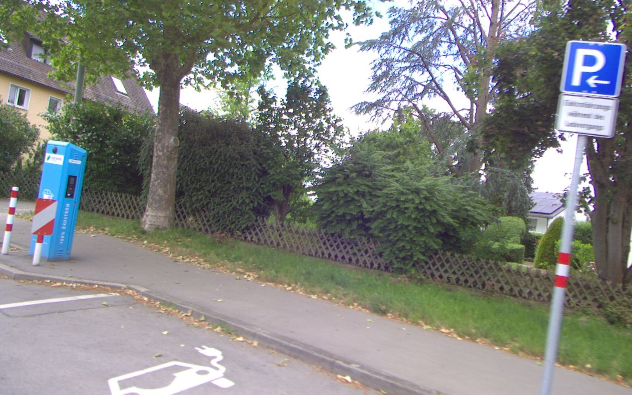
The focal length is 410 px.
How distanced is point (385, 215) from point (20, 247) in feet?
24.0

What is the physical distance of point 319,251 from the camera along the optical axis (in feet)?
35.2

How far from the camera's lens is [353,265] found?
411 inches

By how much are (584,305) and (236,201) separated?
28.7 feet

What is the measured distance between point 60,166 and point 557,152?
28.7ft

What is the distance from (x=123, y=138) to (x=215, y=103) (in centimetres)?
2702

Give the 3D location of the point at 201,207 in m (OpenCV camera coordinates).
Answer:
(-3.19, 0.27, 11.92)

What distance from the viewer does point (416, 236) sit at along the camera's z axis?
9.61m

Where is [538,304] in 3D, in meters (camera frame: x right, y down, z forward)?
(4.90, 2.26, 8.71)

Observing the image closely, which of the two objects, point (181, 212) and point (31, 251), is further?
point (181, 212)

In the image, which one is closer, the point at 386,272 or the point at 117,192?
the point at 386,272

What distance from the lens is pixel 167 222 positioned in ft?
32.6

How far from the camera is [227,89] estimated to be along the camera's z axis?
9.83m

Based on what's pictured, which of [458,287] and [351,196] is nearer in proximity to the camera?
[458,287]

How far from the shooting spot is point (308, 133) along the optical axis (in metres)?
11.9

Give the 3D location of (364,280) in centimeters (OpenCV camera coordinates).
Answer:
(90, 147, 754)

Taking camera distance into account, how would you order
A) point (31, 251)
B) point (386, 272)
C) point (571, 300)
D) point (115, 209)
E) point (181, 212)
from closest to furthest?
1. point (31, 251)
2. point (571, 300)
3. point (386, 272)
4. point (181, 212)
5. point (115, 209)

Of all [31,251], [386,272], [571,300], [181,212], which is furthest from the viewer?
[181,212]

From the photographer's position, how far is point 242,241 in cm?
1092

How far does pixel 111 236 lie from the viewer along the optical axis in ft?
30.7

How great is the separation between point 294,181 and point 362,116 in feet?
21.8

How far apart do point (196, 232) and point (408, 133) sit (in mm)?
6693

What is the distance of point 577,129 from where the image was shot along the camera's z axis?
321 cm
